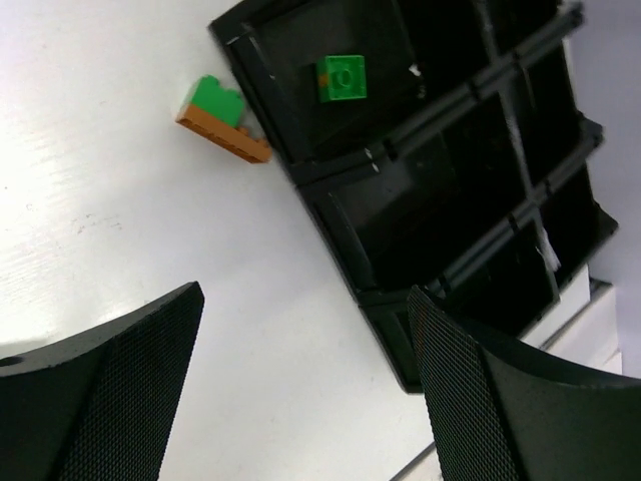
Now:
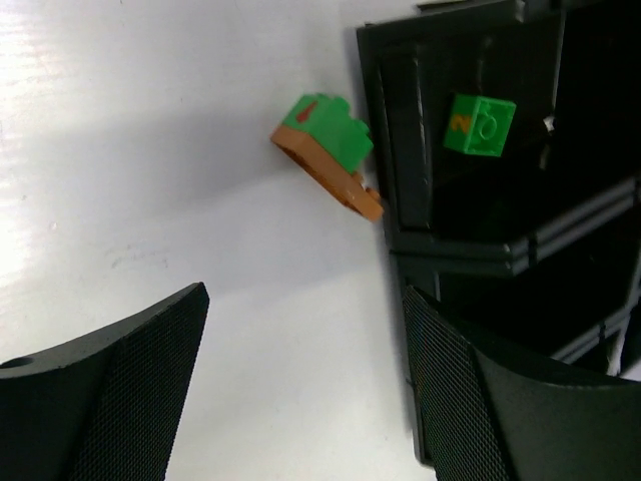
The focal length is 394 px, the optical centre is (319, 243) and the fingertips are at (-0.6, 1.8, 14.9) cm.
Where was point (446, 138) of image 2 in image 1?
[320, 95]
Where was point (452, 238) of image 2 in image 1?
[329, 159]
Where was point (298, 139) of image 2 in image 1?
[188, 110]
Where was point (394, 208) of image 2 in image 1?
[281, 151]
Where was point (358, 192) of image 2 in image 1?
[248, 143]
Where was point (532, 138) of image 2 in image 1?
[405, 85]
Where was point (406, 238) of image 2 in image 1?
[299, 171]
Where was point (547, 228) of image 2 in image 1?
[398, 131]
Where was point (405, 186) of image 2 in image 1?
[283, 130]
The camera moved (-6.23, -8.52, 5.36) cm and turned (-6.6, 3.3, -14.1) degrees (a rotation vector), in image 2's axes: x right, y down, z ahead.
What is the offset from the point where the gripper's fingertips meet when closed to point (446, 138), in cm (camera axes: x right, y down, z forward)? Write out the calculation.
Match in image 1: (320, 95)
Lens distortion: small
Corrected for the turn = (320, 95) rotated by (6.6, -3.3, 14.1) degrees = (341, 43)
Disparity in x = 341 − 446 = -105 px
Pixels from centre = 341 − 319 = 22 px
Depth = (focal length × move right − pixels from centre × move ahead) ÷ disparity = (394 × (-6.23) − 22 × 5.36) ÷ (-105) = (-2454.62 − 117.92) ÷ (-105) = -2572.54 ÷ (-105) = 24.5 cm
Right of the camera = (x − centre x) × depth ÷ focal length = (446 − 319) × 24.5 ÷ 394 = 7.9 cm
Down from the camera = (y − centre y) × depth ÷ focal length = (138 − 243) × 24.5 ÷ 394 = -6.5 cm
From the fingertips = (right, down, depth) − fingertips = (7.9, -6.5, 24.5) − (-0.6, 1.8, 14.9) = (8.5, -8.3, 9.6) cm
Between the fingers? no
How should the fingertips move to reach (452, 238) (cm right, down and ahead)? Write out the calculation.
Match in image 1: (329, 159)
Lens distortion: small
Corrected for the turn = (329, 159) rotated by (6.6, -3.3, 14.1) degrees = (333, 113)
Disparity in y = 113 − 238 = -125 px
Pixels from centre = 113 − 243 = -130 px
Depth = (focal length × move down − pixels from centre × move ahead) ÷ disparity = (394 × (-8.52) − (-130) × 5.36) ÷ (-125) = (-3356.88 − (-696.8)) ÷ (-125) = -2660.08 ÷ (-125) = 21.3 cm
Right of the camera = (x − centre x) × depth ÷ focal length = (452 − 319) × 21.3 ÷ 394 = 7.2 cm
Down from the camera = (y − centre y) × depth ÷ focal length = (238 − 243) × 21.3 ÷ 394 = -0.3 cm
From the fingertips = (right, down, depth) − fingertips = (7.2, -0.3, 21.3) − (-0.6, 1.8, 14.9) = (7.8, -2.1, 6.4) cm
Between the fingers? no
